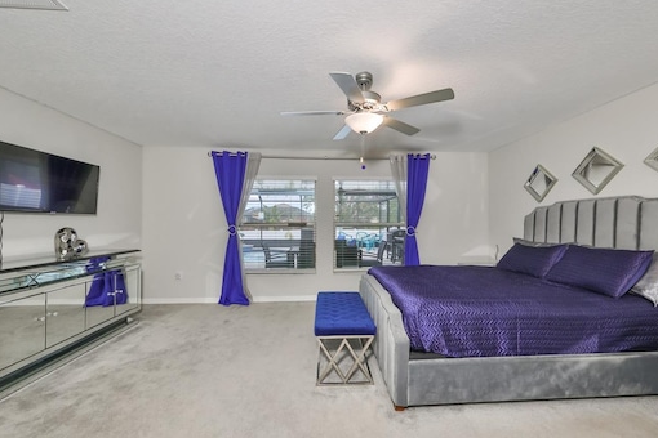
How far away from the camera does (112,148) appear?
4.09 m

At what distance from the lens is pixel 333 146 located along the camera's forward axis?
4493 mm

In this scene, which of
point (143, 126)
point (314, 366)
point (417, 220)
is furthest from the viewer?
point (417, 220)

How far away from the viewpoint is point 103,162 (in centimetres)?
394

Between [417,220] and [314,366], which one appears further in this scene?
[417,220]

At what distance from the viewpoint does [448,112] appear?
316cm

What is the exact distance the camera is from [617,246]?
2640 mm

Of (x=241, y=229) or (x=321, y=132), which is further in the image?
(x=241, y=229)

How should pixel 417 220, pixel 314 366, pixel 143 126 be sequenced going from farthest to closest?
pixel 417 220, pixel 143 126, pixel 314 366

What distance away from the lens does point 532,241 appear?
147 inches

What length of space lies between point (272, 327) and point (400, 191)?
2.78 meters

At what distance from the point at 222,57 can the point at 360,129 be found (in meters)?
1.09

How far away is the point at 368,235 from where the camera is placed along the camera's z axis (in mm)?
4981

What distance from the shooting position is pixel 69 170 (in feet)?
10.8

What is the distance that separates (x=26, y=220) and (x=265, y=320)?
2600 mm

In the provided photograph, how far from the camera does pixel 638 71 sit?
2237 millimetres

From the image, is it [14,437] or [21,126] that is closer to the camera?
[14,437]

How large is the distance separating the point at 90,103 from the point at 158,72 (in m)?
1.22

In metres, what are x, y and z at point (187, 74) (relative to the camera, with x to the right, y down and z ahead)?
(-1.10, -1.14, 2.38)

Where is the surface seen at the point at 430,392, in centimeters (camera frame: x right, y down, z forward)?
(68, 115, 197)

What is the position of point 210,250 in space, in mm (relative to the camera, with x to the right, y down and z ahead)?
(-1836, 495, 4734)

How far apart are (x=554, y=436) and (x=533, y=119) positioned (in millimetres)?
3041

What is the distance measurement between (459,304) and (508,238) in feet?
9.38
